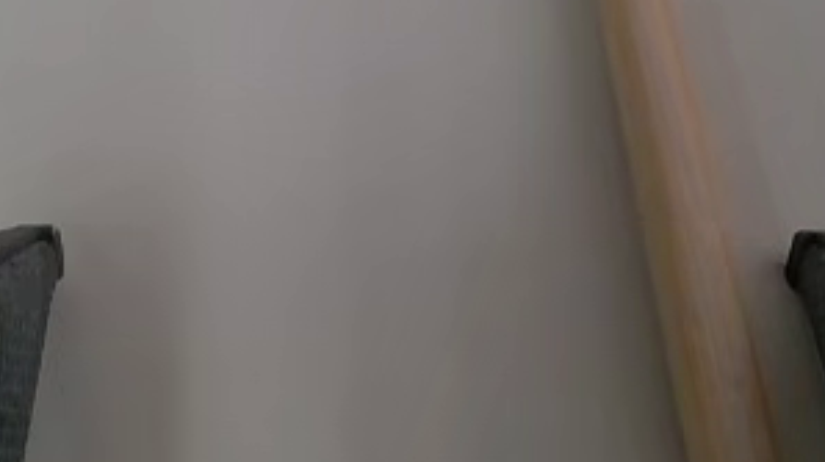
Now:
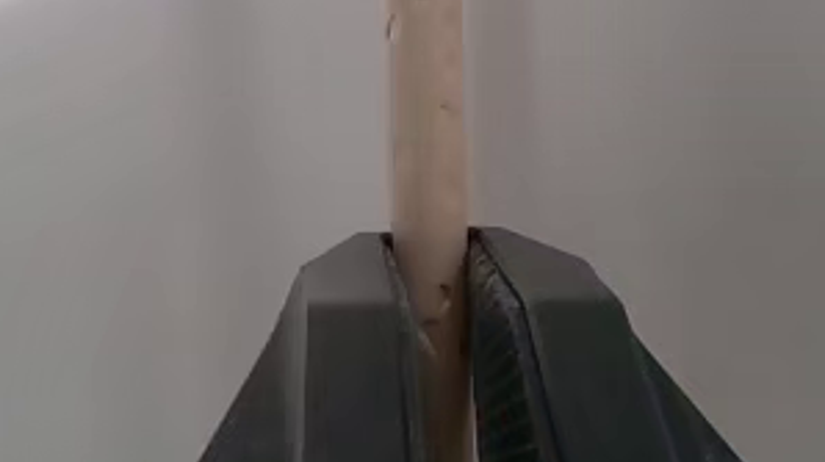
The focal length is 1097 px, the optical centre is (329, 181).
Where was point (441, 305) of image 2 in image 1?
moved
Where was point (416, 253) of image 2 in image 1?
moved
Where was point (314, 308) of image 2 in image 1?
on the gripper
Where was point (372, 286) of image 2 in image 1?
on the gripper
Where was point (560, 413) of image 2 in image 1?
on the gripper
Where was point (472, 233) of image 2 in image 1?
on the gripper
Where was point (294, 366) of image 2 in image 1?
on the gripper
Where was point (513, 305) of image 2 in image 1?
on the gripper
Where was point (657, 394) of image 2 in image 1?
on the gripper
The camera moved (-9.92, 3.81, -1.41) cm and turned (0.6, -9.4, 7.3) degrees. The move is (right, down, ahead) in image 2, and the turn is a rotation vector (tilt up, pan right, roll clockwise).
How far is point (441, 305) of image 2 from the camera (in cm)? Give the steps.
Match in image 1: it moved, so can't triangulate
Estimated depth ≈ 9.1 cm
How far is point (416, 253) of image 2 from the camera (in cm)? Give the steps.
Match in image 1: it moved, so can't triangulate
Estimated depth ≈ 9.2 cm
